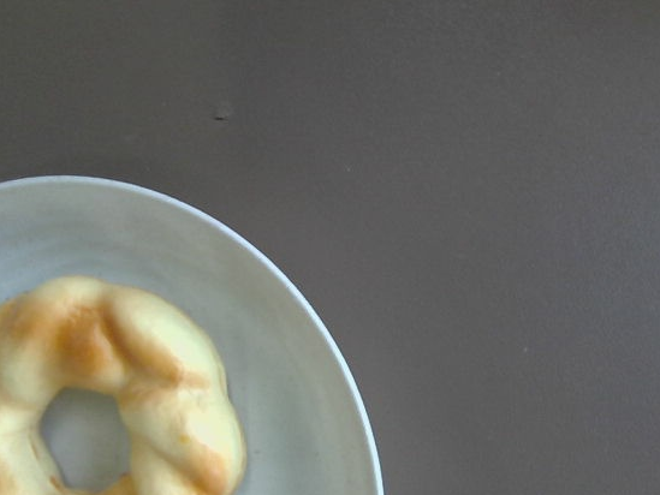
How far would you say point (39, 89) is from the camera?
0.675 feet

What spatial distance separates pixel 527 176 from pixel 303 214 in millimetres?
73

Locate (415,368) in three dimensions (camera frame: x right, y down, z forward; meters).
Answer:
(0.027, 0.039, 0.177)

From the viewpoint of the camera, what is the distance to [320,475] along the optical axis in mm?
169

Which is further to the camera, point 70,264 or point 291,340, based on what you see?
point 70,264

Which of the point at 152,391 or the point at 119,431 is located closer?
the point at 152,391

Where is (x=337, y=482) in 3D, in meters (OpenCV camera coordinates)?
(0.002, 0.070, 0.165)

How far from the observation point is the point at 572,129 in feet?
0.562

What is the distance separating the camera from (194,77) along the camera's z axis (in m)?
0.195

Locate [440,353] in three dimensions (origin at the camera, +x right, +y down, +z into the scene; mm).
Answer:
(35, 34, 176)

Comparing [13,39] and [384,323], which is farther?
[13,39]

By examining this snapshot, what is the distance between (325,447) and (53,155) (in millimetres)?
141

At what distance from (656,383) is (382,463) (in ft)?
0.286

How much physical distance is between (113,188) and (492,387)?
132mm

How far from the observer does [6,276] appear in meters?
0.193

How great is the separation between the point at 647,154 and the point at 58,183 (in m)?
0.180

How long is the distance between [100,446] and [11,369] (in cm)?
4.0

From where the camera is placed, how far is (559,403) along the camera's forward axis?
0.553 ft

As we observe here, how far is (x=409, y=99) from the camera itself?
181mm

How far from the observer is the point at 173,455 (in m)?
0.159

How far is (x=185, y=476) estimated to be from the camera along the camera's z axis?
15.9cm
